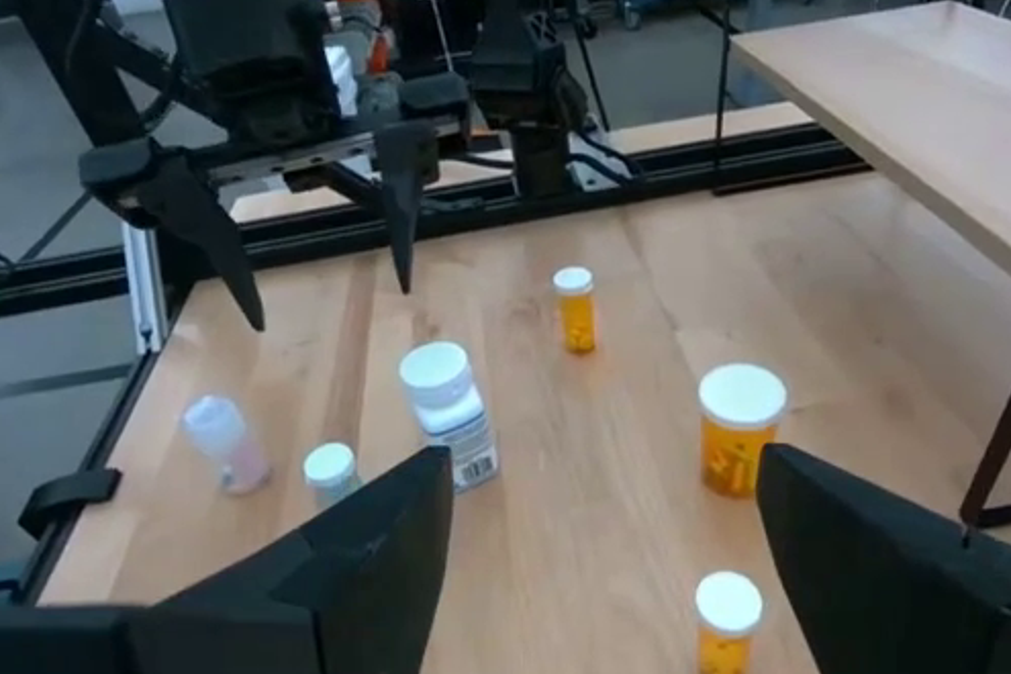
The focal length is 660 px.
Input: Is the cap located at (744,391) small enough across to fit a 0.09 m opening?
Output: yes
